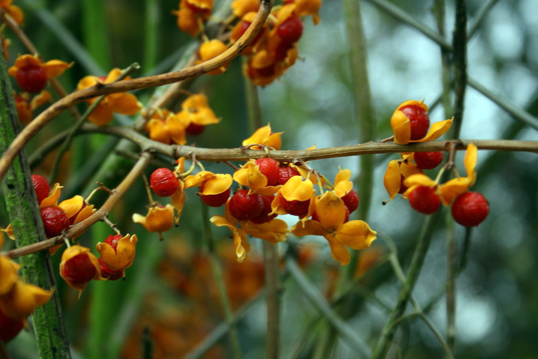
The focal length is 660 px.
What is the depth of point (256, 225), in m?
0.152
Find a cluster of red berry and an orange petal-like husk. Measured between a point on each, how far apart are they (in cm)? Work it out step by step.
Cluster of red berry: pixel (416, 178), depth ≈ 12.6 cm
Orange petal-like husk: pixel (76, 252), depth ≈ 12.8 cm
Gap in the image plane ≈ 6.7 cm
Depth gap = 12.8 − 12.6 = 0.2 cm
Distance = √(gap in the image plane² + depth gap²) = √(6.7² + 0.2²) = 6.7 cm
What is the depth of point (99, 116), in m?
0.177
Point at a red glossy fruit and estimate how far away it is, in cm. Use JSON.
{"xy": [470, 209], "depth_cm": 13.1}
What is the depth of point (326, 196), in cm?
13.4
